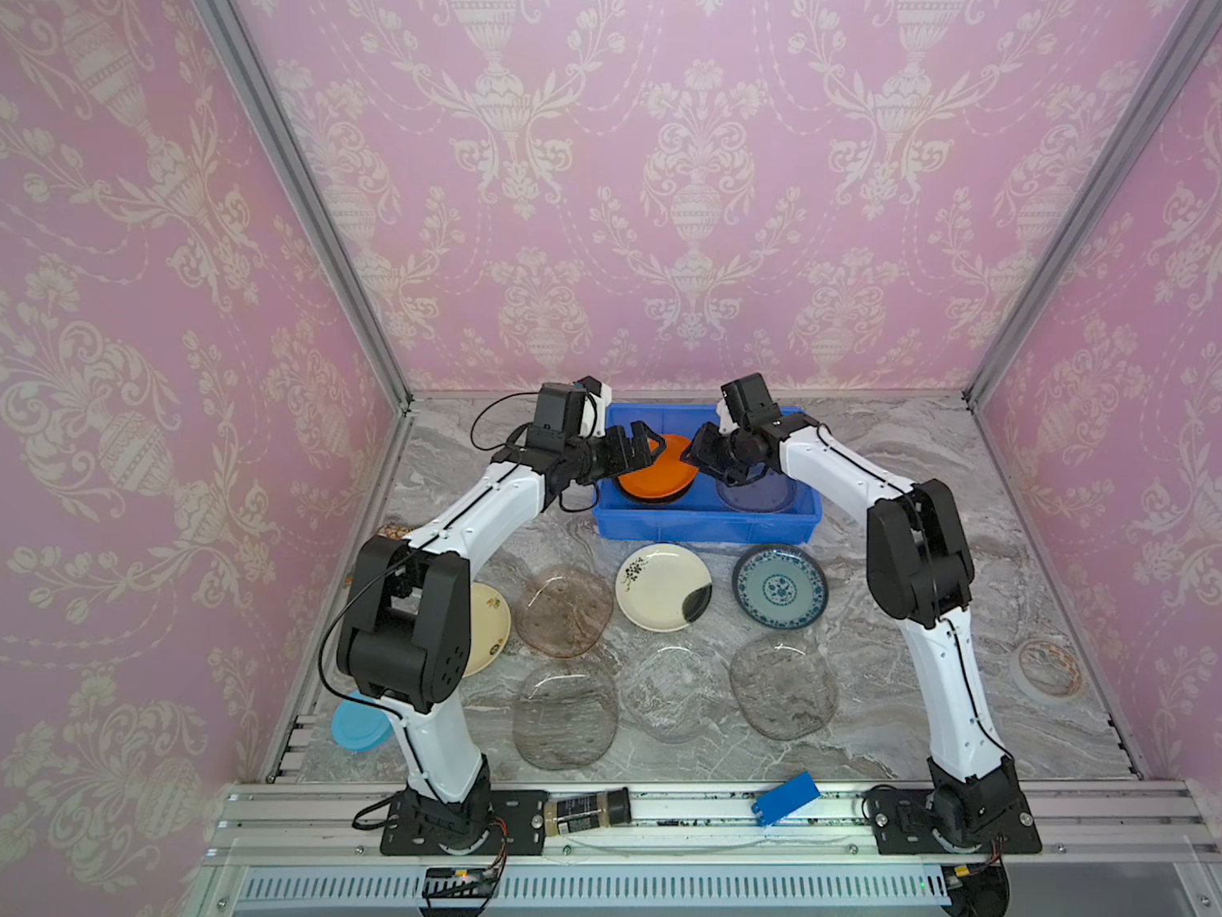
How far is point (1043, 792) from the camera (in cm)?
78.1
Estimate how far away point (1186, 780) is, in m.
0.78
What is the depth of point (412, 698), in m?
0.50
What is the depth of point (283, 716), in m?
0.89
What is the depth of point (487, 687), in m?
0.87
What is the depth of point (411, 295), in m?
1.09
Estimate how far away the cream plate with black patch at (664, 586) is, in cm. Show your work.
Physical size ≈ 15.7 cm
Edge pixels: (615, 586), (714, 586)
Size in the image = 714 - 615 = 99 px
Focal length ≈ 600 px
Distance = focal length · physical size / size in the image = 600 · 15.7 / 99 = 95.2 cm
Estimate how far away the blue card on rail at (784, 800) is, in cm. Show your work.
Physical size ≈ 8.9 cm
Edge pixels: (753, 815), (816, 784)
Size in the image = √((816 - 753)² + (815 - 784)²) = 70 px
Distance = focal length · physical size / size in the image = 600 · 8.9 / 70 = 76.3 cm
